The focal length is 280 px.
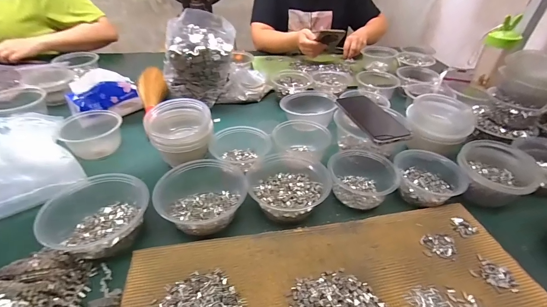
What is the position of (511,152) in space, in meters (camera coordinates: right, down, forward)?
(0.418, -0.001, 0.494)

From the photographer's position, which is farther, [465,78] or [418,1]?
[418,1]

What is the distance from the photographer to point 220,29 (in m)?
0.73

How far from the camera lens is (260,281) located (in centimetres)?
37.0

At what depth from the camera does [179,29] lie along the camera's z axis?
2.216ft

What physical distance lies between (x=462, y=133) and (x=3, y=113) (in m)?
0.95

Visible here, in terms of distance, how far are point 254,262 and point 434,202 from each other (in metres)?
0.32

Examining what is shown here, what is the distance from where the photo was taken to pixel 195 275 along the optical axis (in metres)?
0.37

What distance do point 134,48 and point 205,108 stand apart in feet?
5.22

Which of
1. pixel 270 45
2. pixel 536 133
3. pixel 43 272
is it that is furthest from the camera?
pixel 270 45

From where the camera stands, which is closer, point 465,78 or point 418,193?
point 418,193

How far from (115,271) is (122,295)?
41 mm

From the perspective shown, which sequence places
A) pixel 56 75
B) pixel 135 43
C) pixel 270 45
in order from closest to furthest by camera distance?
1. pixel 56 75
2. pixel 270 45
3. pixel 135 43

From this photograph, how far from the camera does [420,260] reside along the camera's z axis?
0.40 metres

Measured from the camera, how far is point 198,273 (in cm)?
37.1

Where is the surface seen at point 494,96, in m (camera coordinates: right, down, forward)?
(0.453, -0.117, 0.578)

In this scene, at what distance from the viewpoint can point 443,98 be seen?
23.43 inches

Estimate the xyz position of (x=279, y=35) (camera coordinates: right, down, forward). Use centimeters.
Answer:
(2.3, -42.5, 101.4)

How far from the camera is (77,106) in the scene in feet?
2.04

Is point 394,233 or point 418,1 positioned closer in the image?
point 394,233

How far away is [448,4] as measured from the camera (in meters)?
1.09

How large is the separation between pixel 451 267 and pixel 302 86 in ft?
1.78

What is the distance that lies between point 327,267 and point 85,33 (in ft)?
3.39
